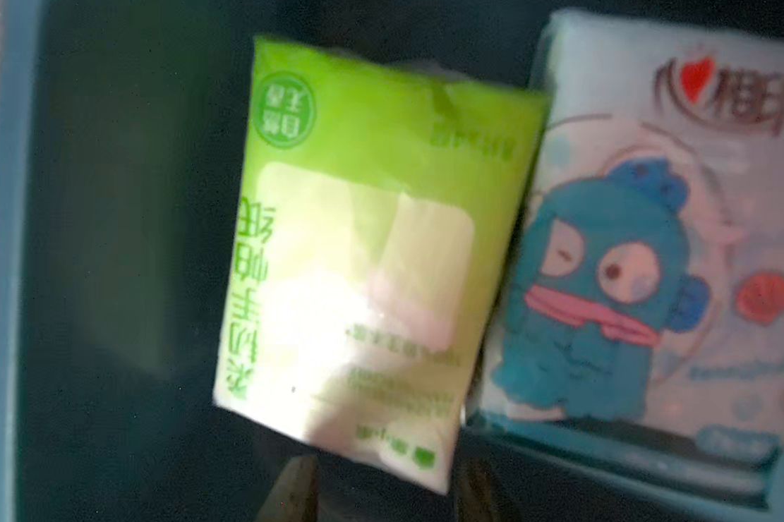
Check whether the light green pocket tissue pack near [365, 256] measures more than 2 cm from side to side.
(A) Yes
(B) No
A
I need the length of the light green pocket tissue pack near [365, 256].
(A) 3.3 cm
(B) 6.9 cm
B
Report the depth value at the light green pocket tissue pack near [365, 256].
(A) 8.5 cm
(B) 5.9 cm
A
